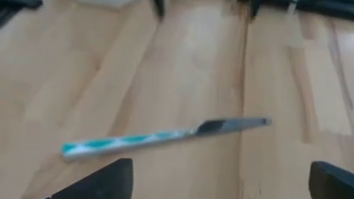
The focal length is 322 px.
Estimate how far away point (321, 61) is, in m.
0.483
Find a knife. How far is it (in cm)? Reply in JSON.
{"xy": [165, 138], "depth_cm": 33.0}
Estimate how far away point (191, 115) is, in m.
0.365
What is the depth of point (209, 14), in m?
0.533
